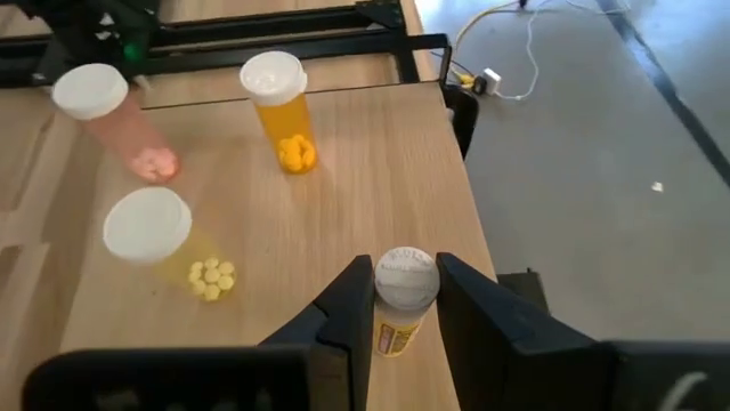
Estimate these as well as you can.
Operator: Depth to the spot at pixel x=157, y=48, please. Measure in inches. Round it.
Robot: 18 in.
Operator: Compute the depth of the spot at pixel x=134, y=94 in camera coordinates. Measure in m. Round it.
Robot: 0.44 m.
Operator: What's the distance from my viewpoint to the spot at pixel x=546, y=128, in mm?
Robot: 1490 mm.
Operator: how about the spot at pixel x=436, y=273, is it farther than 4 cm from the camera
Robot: Yes.
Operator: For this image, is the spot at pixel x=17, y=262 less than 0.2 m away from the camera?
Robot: No.
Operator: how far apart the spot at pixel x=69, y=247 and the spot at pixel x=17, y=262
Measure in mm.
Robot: 44 mm.
